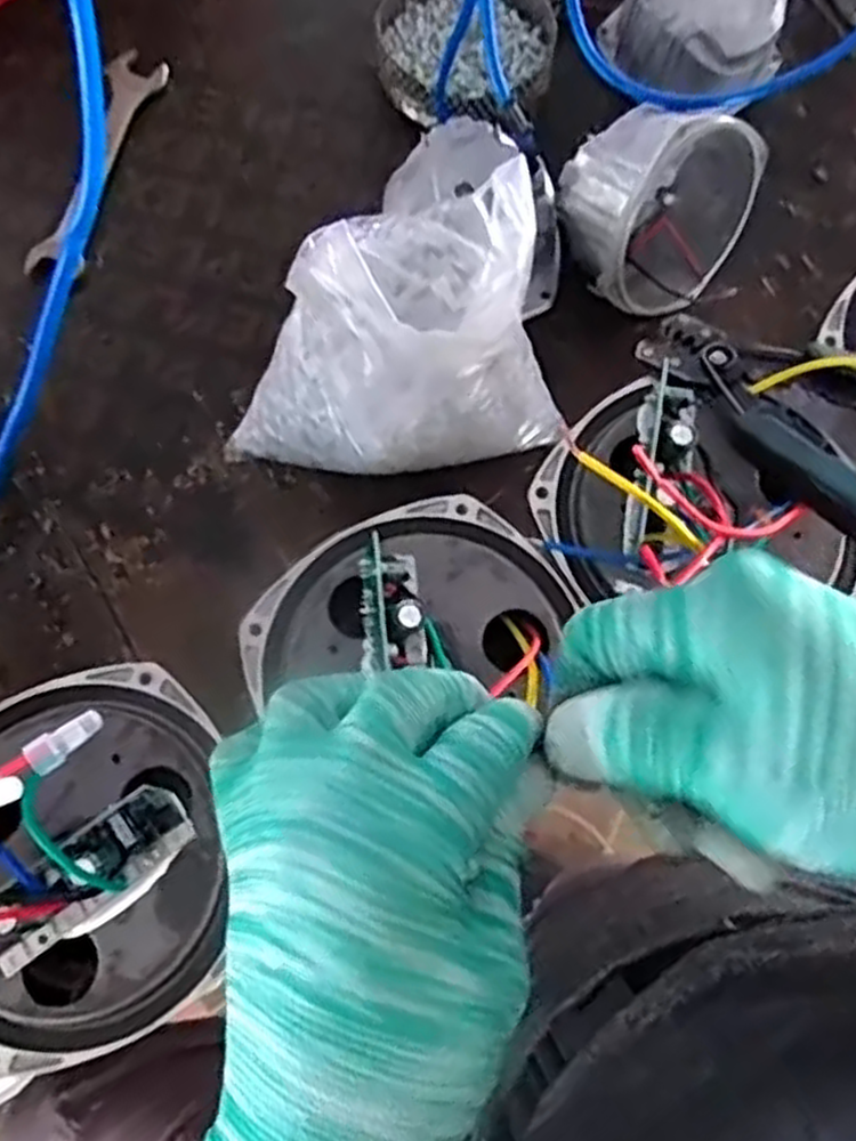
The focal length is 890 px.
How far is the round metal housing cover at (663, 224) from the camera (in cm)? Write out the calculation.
Opposite edges: (556, 185), (760, 184)
Real size ~ 14.2 cm
Size in the image = sqrt((760 - 556)**2 + (185 - 184)**2) = 204 px
Depth = focal length * real size / size in the image = 890 * 14.2 / 204 = 62.0 cm
